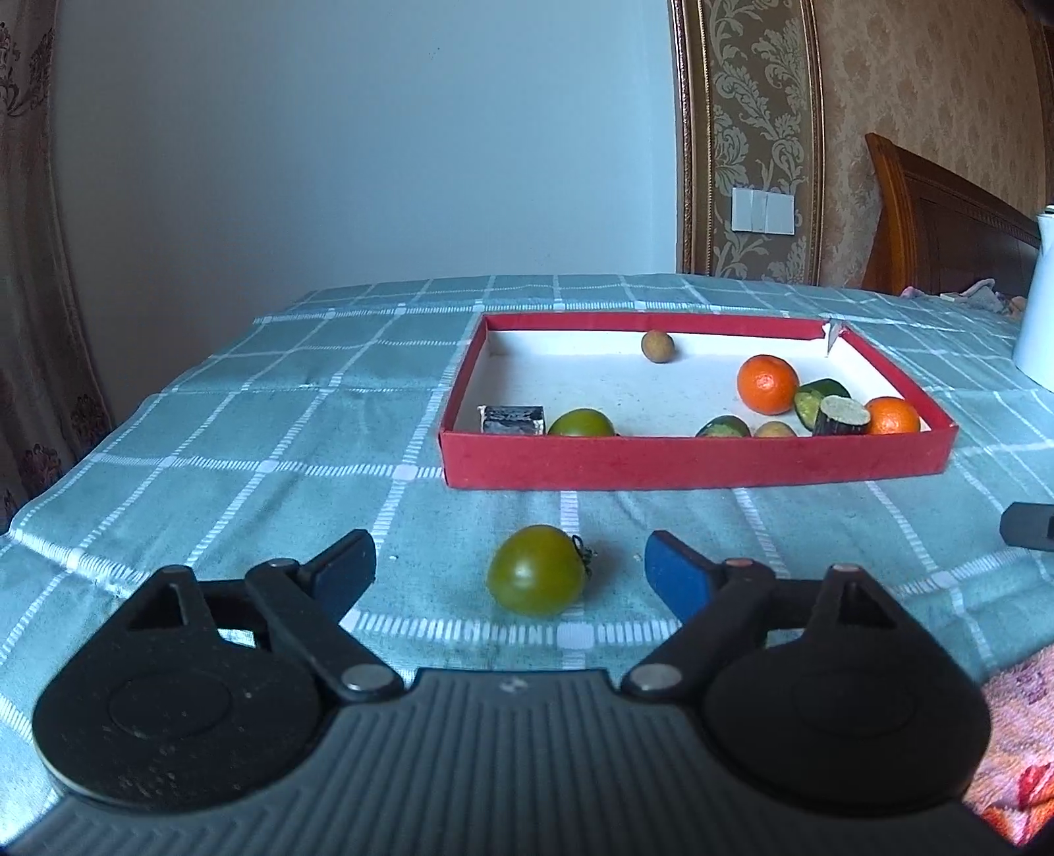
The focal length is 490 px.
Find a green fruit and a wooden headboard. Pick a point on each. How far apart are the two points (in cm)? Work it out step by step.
Green fruit: pixel (535, 575), depth ≈ 16.0 cm
Wooden headboard: pixel (916, 236), depth ≈ 86.5 cm
Difference across the image ≈ 114.3 cm
Depth difference = 86.5 - 16.0 = 70.5 cm
Total distance = sqrt(difference across the image^2 + depth difference^2) = sqrt(114.3^2 + 70.5^2) = 134.3 cm
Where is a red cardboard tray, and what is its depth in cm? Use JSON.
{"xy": [558, 361], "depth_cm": 38.0}
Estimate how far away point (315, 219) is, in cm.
77.6
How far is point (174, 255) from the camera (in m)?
0.730
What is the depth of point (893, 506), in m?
0.205
